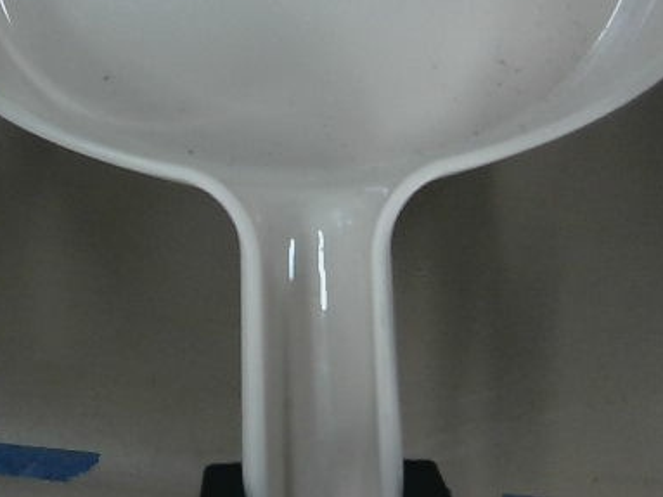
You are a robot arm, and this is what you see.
* **pixel (85,378) depth (from camera):** 243 mm.
* **pixel (497,18) camera depth:** 237 mm.
* **pixel (456,361) distance from pixel (85,378):** 113 mm.
* **camera-to-pixel (187,366) distance:** 245 mm.
* **Euclidean pixel (187,366)–pixel (137,219):** 48 mm.
* **depth to pixel (137,219):** 242 mm.
